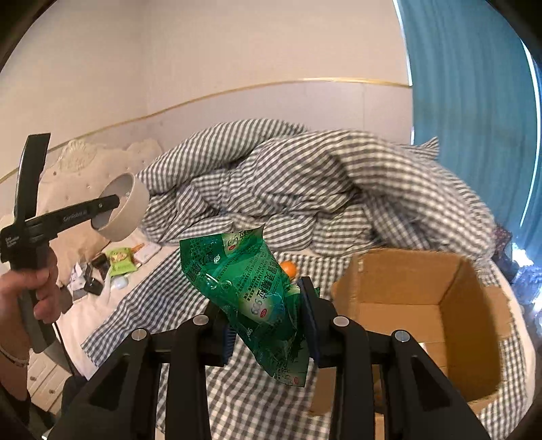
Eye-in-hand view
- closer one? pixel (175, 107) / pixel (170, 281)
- Pixel (170, 281)
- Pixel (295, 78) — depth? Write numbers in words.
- One hundred seven centimetres
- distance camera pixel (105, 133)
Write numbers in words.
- One hundred ten centimetres
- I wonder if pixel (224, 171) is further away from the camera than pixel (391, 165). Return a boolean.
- True
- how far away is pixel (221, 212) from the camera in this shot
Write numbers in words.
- Seventy-five centimetres
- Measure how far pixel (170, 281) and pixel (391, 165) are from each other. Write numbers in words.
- Sixty-three centimetres
